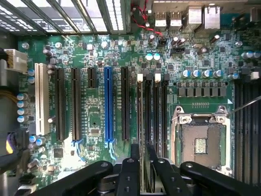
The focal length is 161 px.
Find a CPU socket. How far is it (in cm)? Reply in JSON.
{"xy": [200, 143], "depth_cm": 20.3}
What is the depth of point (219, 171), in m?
0.204
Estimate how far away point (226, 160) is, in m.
0.204
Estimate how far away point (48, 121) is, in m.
0.194
